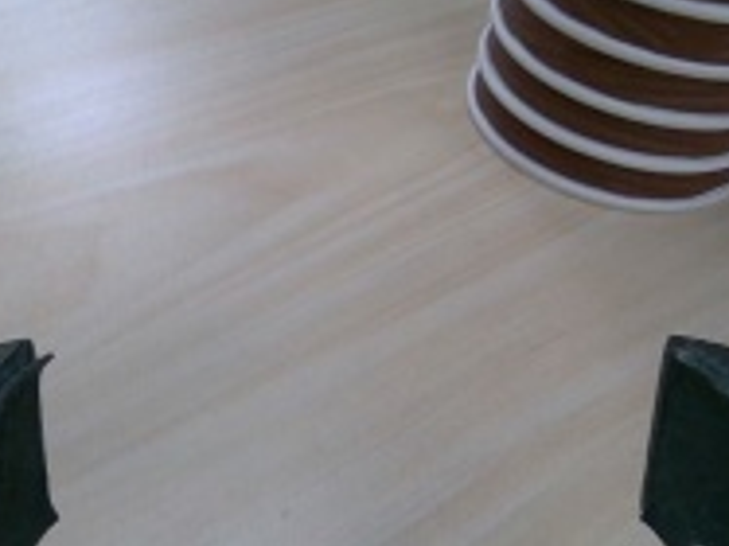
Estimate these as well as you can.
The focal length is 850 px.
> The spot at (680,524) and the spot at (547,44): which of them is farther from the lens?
the spot at (547,44)
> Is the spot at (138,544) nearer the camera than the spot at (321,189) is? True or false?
true
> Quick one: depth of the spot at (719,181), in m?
0.247 meters
